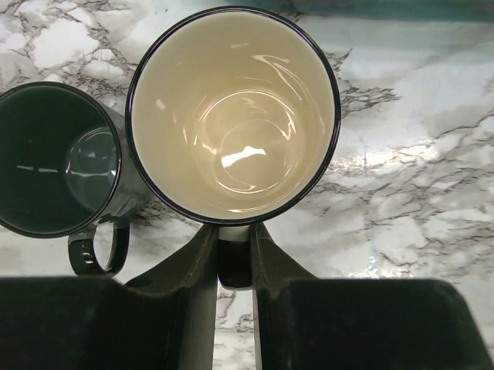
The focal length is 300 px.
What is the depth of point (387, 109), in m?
0.255
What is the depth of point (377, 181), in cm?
25.4
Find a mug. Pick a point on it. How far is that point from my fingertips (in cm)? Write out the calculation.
Where the fingertips would meet: at (236, 226), depth ≈ 14.9 cm
Mug: at (234, 109), depth ≈ 16.3 cm
Ahead = object depth - fingertip depth = 16.3 - 14.9 = 1.4 cm
Right of the fingertips ≈ -0.2 cm
Down from the fingertips ≈ -6.1 cm
Straight-line distance = √(ahead² + right² + down²) = √(1.4² + (-0.2)² + (-6.1)²) = 6.3 cm
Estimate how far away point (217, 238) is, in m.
0.114
